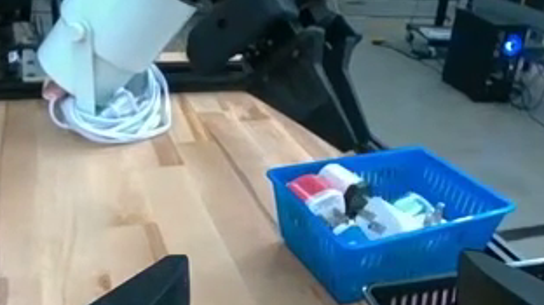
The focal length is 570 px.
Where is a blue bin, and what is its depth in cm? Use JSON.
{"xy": [401, 171], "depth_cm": 48.7}
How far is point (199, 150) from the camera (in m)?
0.596
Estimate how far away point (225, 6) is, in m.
0.302
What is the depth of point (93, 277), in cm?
39.4
